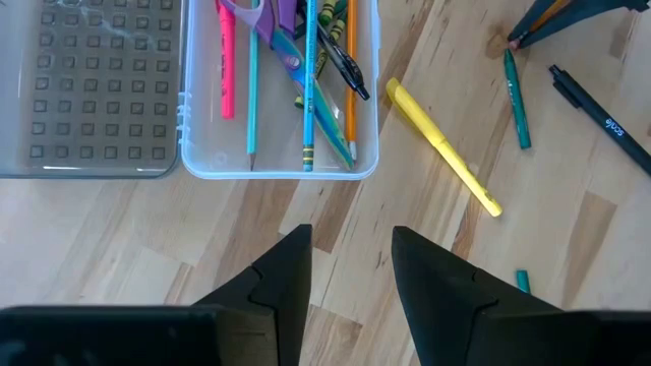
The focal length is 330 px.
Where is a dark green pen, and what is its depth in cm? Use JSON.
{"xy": [510, 62], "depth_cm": 27.8}
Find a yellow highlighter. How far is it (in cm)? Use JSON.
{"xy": [403, 101], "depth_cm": 25.8}
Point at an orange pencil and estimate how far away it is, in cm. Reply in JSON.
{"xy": [351, 32], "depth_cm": 25.5}
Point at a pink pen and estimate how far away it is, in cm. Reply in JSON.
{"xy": [227, 18], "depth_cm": 25.3}
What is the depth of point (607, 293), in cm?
26.9
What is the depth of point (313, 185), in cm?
25.5
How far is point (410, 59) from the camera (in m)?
0.275
